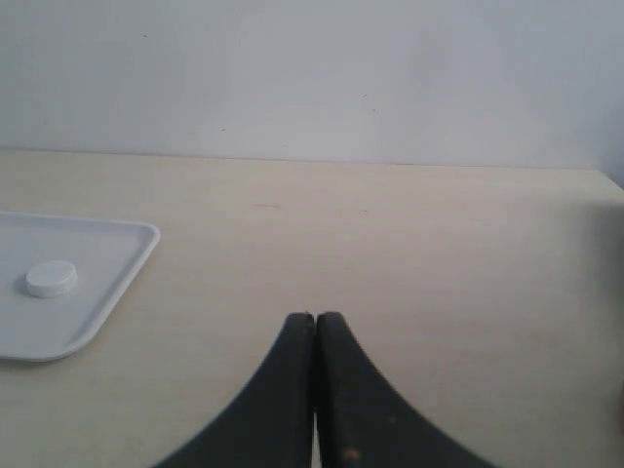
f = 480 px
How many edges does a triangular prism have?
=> A triangular prism has nine edges.
Depth to the tray located at column 108, row 253, please. (Unit: millimeters)
=> about 475 millimeters
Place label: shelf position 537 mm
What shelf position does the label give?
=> The label gives a shelf position of 537 mm.
Is the spot at column 556, row 433 more in the foreground than the spot at column 353, row 223? Yes or no?
=> yes
Quick one: depth of the spot at column 273, row 56 (millimeters)?
=> about 616 millimeters
Check whether the distance from the camera to the cap located at column 52, row 278 is below 1000 millimeters. Yes or no?
=> yes
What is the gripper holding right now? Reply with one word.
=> Nothing
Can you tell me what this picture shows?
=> A dark gripper points out over a light wooden-looking tabletop, with a pale grey tray holding a small round white object on the left and a plain pale wall behind.
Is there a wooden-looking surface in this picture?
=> Yes, a light wooden-looking surface fills much of the picture.
